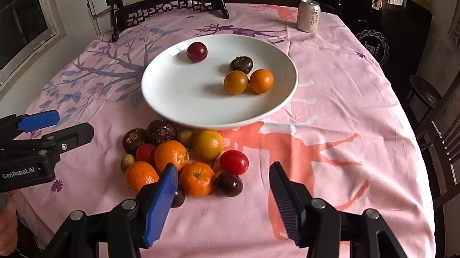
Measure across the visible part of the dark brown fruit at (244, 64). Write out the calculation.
True span ~ 3.7 cm
Edges: (231, 61), (252, 66)
Span in the image = sqrt((252 - 231)**2 + (66 - 61)**2) = 22 px
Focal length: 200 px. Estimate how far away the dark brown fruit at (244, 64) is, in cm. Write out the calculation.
Depth = focal length * true span / span in the image = 200 * 3.7 / 22 = 33.6 cm
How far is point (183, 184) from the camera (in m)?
0.19
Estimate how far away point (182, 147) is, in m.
0.21
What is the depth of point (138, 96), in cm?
32.3
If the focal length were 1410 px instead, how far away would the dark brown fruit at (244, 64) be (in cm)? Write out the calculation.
Depth = focal length * true span / span in the image = 1410 * 3.7 / 22 = 237.1 cm
